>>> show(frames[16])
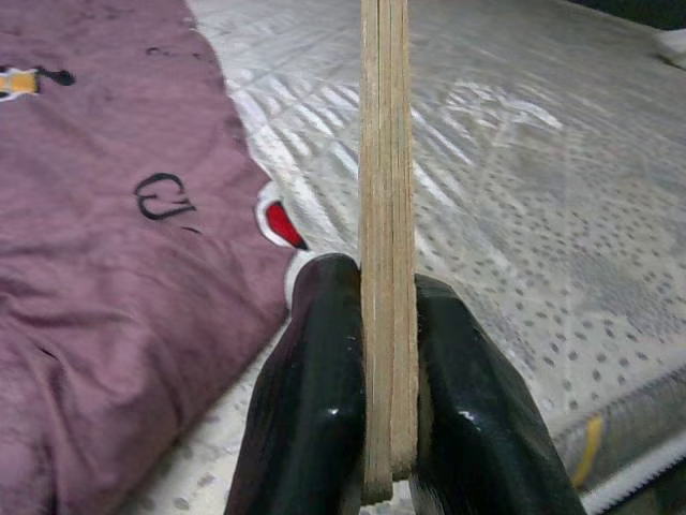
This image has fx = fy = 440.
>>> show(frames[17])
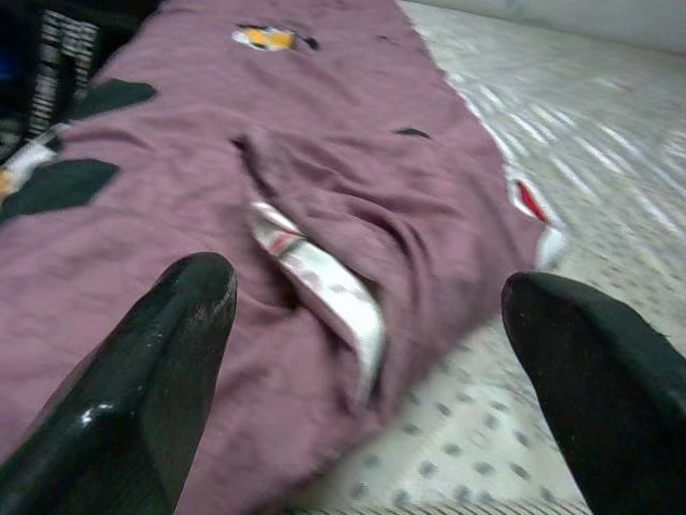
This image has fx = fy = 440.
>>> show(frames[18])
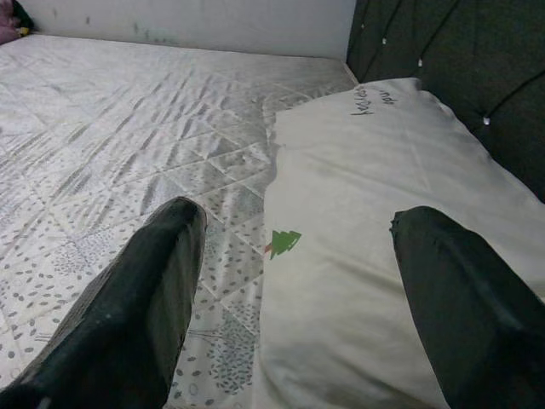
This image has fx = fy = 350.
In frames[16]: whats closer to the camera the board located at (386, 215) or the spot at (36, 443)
board located at (386, 215)

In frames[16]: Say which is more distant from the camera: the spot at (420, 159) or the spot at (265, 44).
spot at (265, 44)

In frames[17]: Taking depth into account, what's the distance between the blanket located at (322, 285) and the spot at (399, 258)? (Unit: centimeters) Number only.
4.0

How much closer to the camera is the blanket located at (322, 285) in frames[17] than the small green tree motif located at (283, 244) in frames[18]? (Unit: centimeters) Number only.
21.5

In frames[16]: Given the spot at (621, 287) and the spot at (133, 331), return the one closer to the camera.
spot at (133, 331)

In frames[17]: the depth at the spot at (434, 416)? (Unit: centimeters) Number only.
22.3

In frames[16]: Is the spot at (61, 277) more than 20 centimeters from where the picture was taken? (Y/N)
Y

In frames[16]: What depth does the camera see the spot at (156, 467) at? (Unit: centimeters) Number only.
23.7

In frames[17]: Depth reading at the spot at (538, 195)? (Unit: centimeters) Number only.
44.6

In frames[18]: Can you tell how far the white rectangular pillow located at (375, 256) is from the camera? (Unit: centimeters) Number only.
32.3

